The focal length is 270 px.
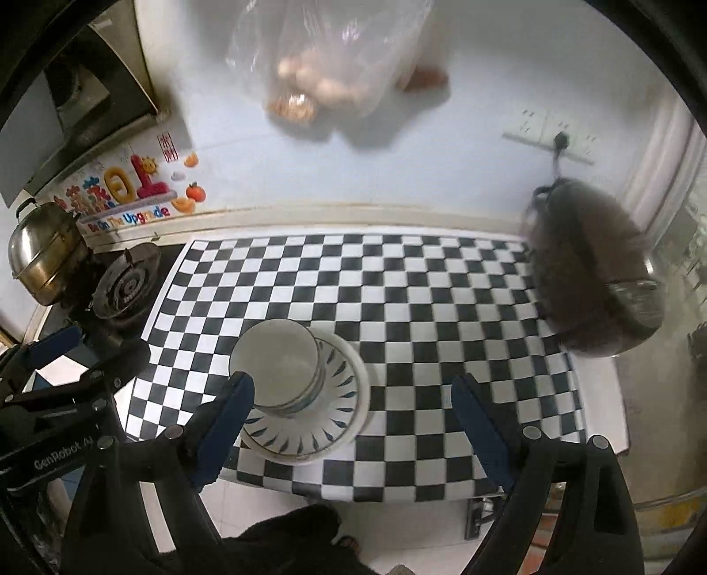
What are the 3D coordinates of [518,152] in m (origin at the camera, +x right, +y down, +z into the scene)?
(0.337, -0.296, 0.412)

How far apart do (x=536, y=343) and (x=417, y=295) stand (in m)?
0.244

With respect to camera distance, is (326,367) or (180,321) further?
(180,321)

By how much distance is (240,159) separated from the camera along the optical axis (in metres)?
0.492

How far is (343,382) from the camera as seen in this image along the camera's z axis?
1.192 ft

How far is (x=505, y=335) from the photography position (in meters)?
0.422

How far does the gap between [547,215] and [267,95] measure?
1.701 ft

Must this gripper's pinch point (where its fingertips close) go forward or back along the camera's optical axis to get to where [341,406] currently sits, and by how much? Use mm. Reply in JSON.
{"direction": "forward", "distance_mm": 216}

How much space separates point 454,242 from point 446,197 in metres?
0.100

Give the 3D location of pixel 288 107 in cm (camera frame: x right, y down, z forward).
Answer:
(-10.4, -32.0, 36.2)

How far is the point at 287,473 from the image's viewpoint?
0.316m

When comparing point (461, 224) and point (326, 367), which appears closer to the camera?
point (326, 367)

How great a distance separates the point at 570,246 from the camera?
0.306 m

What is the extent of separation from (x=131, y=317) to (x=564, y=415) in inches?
34.62

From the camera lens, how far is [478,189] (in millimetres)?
508

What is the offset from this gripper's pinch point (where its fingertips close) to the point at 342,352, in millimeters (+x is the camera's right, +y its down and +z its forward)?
(-13, 36, 244)

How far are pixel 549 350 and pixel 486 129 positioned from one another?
424 mm

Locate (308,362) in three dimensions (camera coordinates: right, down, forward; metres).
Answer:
(-0.046, 0.067, 0.288)

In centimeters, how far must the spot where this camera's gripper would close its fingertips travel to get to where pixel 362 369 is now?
23.4

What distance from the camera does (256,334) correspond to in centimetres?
31.2

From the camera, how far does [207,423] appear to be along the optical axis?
7.9cm

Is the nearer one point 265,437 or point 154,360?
point 265,437

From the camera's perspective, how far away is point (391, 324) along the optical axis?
45.1 centimetres

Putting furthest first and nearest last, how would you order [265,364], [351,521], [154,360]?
[351,521], [154,360], [265,364]

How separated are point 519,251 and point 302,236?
50.3 cm

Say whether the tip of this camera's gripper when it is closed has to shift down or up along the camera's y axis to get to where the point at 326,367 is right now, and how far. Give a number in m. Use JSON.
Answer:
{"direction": "down", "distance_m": 0.060}

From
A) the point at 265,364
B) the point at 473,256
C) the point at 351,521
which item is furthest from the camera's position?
the point at 351,521
